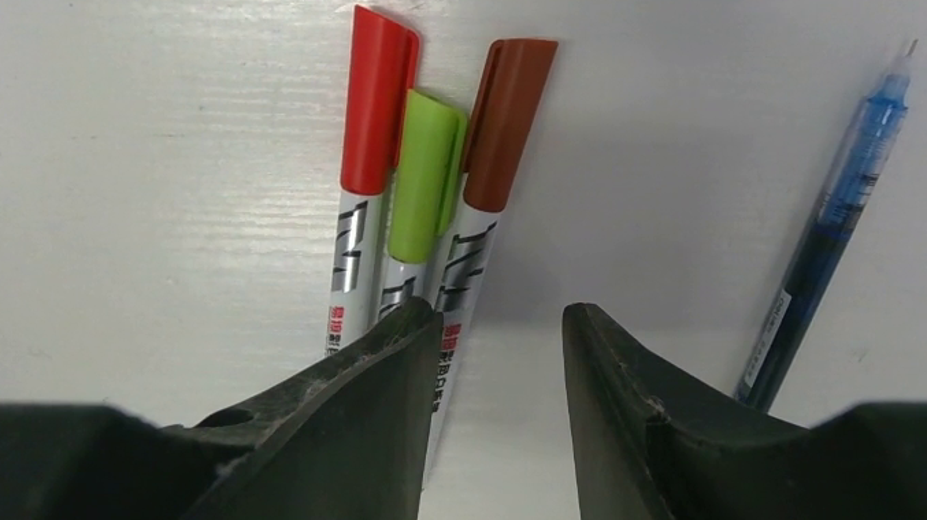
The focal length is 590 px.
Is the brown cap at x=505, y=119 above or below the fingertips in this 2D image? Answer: above
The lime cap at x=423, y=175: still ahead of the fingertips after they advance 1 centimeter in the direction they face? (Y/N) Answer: Y
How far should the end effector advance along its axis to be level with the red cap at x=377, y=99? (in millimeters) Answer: 28
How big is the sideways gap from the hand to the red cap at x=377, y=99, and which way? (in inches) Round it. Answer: left: 1
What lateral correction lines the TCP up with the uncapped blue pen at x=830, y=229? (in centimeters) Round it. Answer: right: 8
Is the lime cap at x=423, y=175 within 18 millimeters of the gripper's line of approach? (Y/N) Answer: N
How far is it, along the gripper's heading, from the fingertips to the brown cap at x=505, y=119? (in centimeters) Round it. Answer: 3
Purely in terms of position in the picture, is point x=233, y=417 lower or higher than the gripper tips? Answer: lower
